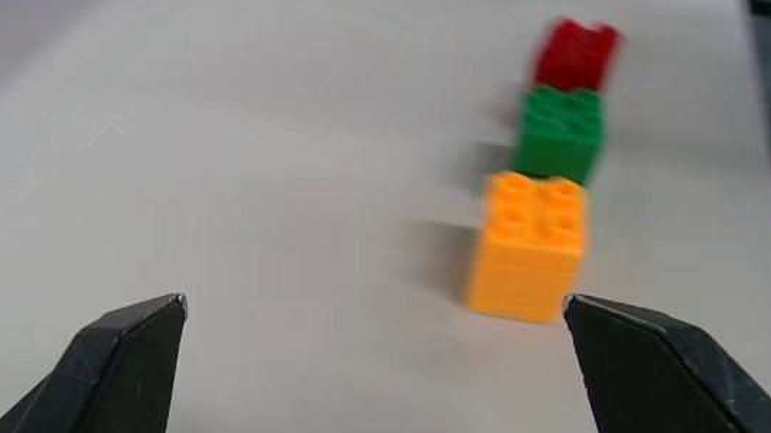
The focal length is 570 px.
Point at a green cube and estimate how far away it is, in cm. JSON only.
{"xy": [559, 140], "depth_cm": 20.1}
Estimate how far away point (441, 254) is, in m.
0.216
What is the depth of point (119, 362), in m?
0.072
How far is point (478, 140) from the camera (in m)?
0.253
